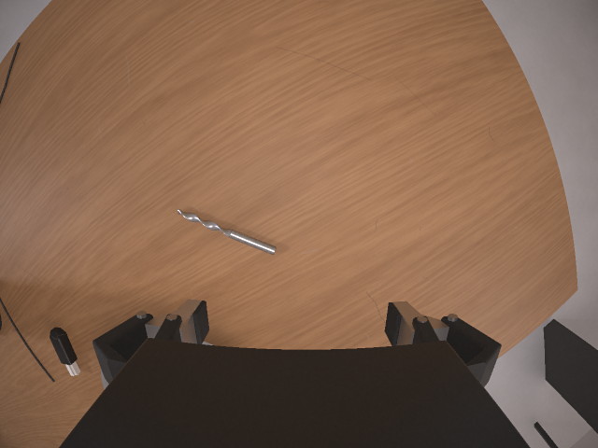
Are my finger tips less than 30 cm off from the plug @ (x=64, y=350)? yes
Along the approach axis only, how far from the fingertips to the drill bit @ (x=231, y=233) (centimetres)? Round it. about 5 cm
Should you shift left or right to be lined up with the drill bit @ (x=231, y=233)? left
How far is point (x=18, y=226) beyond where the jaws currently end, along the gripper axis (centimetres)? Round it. about 5 cm
